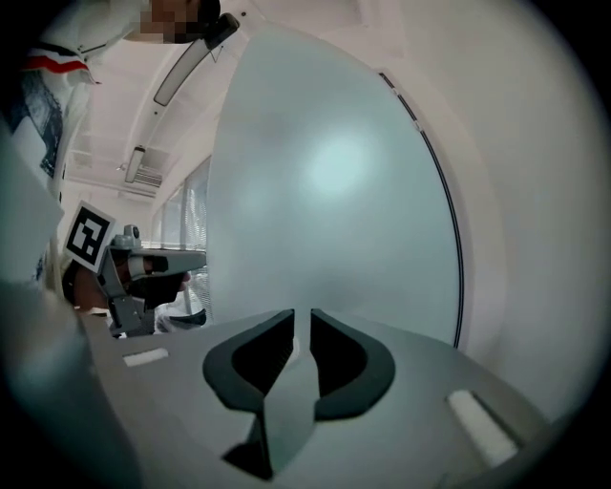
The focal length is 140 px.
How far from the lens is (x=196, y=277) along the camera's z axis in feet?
4.056

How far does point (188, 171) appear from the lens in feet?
4.809

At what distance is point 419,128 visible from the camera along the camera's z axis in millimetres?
506

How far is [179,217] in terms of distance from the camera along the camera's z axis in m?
1.486

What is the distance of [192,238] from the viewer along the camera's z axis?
50.89 inches

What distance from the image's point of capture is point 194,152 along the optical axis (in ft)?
4.768

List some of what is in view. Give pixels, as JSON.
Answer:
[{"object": "frosted pane", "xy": [334, 190]}]
